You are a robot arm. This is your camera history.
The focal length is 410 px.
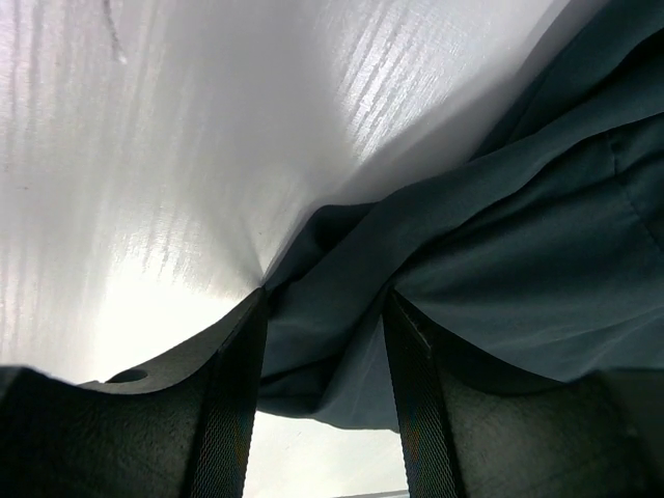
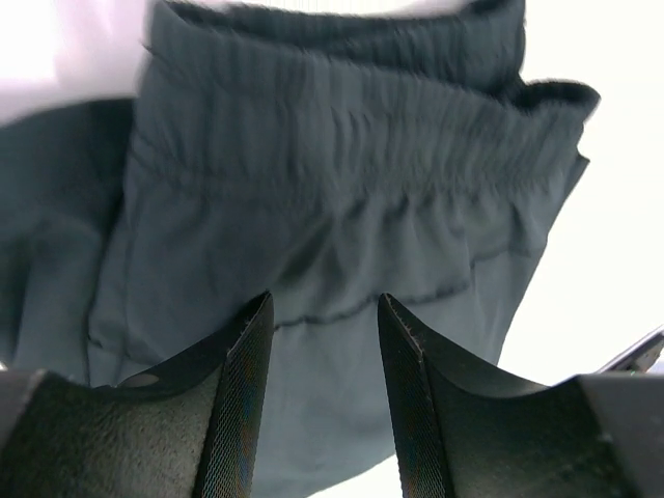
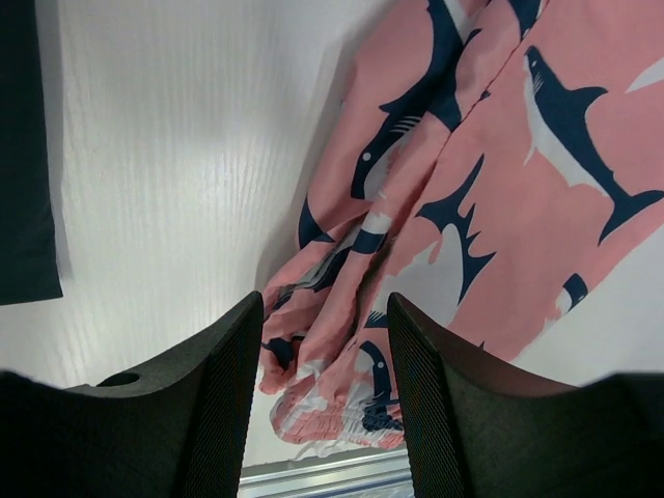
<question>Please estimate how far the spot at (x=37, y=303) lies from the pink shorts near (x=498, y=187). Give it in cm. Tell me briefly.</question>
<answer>27.4 cm or so.</answer>
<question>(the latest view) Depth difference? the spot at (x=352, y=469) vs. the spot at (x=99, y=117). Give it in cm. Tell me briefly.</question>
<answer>24.7 cm, approximately.</answer>
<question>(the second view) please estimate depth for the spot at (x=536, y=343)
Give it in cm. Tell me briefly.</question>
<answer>Looks like 37.2 cm.</answer>
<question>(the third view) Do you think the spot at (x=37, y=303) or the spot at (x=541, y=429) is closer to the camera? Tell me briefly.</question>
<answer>Going with the spot at (x=541, y=429).</answer>
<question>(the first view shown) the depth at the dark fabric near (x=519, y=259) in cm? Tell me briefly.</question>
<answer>Maybe 15.5 cm.</answer>
